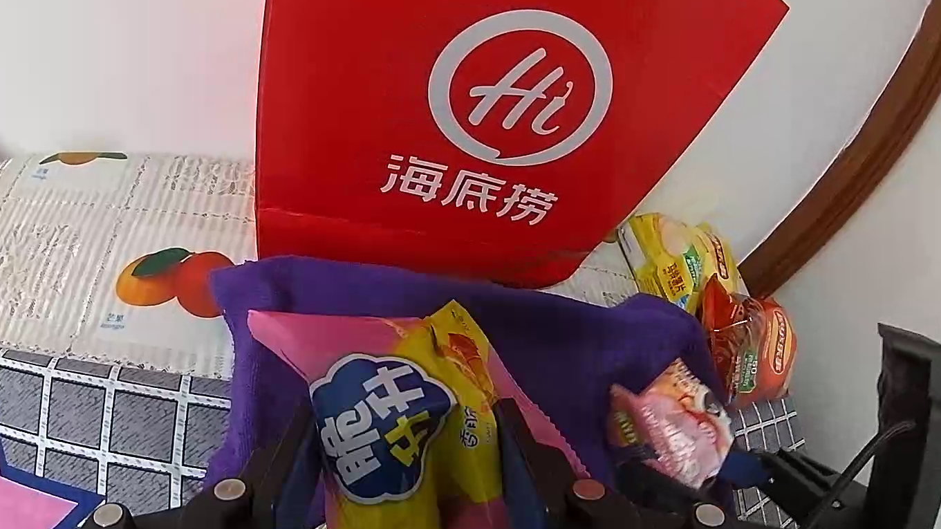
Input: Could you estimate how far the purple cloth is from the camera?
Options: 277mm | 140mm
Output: 277mm
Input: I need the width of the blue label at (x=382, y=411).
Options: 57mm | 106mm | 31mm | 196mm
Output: 31mm
